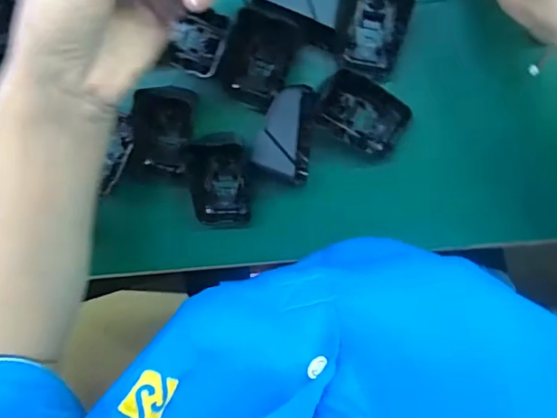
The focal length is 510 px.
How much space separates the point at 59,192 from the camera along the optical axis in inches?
11.27

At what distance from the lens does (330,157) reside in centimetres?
39.2

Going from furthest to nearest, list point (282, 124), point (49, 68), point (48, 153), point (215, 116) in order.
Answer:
point (215, 116), point (282, 124), point (48, 153), point (49, 68)

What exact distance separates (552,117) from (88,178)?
31.2 cm

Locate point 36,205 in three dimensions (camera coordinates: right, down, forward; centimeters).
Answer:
(-13.7, -0.2, 28.8)

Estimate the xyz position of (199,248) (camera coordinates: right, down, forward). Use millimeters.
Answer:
(-63, 32, 411)

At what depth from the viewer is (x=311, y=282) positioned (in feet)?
0.859

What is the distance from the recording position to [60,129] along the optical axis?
262mm

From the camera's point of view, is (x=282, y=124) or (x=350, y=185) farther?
(x=350, y=185)

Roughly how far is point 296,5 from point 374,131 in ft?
0.350

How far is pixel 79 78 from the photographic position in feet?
0.808

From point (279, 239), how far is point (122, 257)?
124mm

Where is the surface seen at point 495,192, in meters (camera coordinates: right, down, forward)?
(0.163, -0.012, 0.387)

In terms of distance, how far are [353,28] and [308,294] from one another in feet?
0.685

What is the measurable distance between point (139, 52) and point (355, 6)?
0.570ft

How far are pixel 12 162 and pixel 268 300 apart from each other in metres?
0.152

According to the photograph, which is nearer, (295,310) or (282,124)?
(295,310)

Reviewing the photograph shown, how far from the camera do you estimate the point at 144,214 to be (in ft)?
1.326

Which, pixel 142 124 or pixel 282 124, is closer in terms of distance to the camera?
pixel 282 124

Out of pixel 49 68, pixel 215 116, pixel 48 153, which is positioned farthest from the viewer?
pixel 215 116

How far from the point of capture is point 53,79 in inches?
9.60

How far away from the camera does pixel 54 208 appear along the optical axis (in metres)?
0.293

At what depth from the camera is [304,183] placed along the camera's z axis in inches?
15.42
